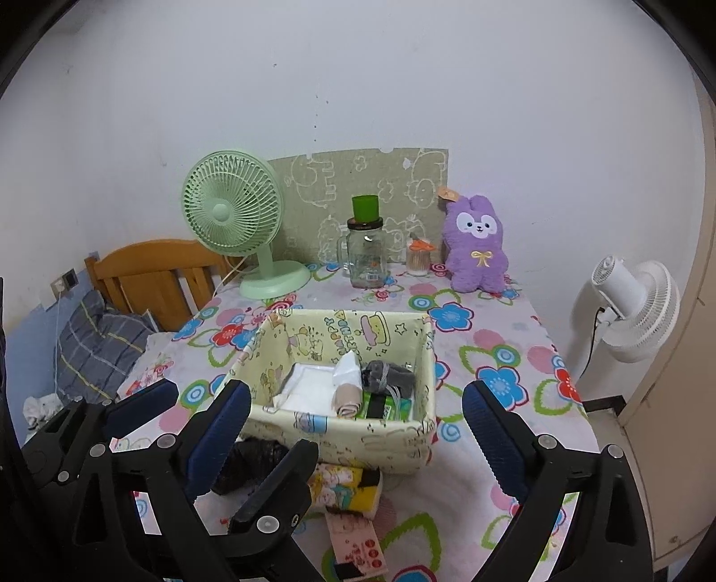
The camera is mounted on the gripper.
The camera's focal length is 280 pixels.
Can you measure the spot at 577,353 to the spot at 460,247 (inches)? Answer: 26.6 inches.
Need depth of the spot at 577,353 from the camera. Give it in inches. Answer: 28.9 inches.
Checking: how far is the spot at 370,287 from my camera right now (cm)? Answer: 57.5 centimeters.
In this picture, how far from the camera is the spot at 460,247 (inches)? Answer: 20.6 inches.
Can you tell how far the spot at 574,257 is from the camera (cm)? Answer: 57.9 centimeters.
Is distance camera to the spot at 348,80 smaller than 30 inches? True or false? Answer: True.
